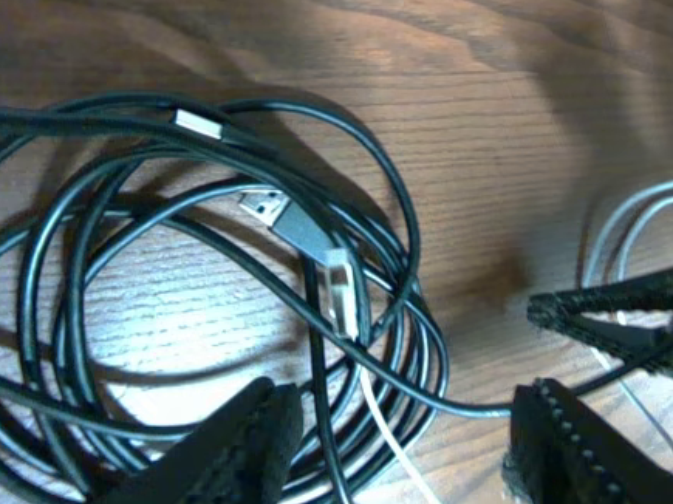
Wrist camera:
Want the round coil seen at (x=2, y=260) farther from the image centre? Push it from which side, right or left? Right
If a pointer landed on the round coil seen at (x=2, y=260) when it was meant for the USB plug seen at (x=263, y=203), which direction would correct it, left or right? Right
